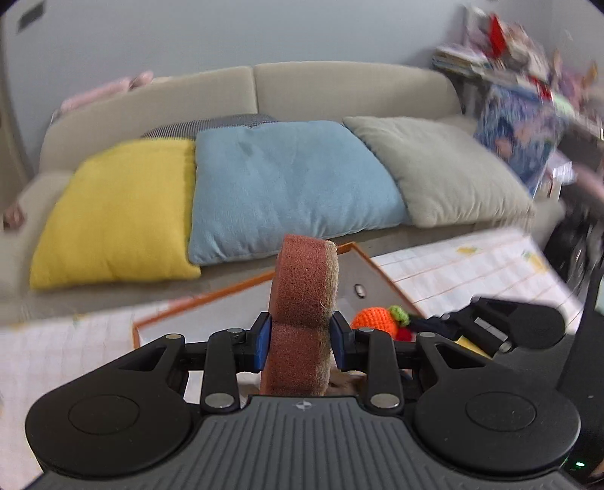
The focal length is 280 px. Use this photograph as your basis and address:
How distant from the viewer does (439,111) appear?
109.1cm

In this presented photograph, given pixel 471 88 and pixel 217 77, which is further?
pixel 471 88

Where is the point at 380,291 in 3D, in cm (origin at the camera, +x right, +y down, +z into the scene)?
(9.4, 4.8, 33.8)

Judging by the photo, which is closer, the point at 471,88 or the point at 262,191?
the point at 262,191

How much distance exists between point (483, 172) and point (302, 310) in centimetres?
63.1

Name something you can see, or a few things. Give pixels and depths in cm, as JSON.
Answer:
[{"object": "beige sofa", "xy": [339, 90], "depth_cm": 96.7}, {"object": "orange-rimmed white box", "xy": [241, 305], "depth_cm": 33.1}, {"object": "white checked tablecloth", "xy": [471, 271], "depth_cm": 46.6}]

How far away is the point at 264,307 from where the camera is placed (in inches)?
13.92

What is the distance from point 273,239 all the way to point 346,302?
6.11 inches

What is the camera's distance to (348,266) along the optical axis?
0.378 m

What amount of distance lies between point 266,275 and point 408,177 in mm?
377

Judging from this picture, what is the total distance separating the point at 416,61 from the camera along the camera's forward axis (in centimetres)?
110.4

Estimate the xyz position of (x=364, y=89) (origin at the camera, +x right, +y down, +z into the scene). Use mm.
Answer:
(246, -658, 985)

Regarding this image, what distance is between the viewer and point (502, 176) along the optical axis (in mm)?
559

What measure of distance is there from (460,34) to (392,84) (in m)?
0.684

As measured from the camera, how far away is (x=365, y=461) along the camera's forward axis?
0.042m

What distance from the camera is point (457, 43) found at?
1.051 meters

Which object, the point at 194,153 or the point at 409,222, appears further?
the point at 194,153

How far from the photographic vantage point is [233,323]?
0.345 metres
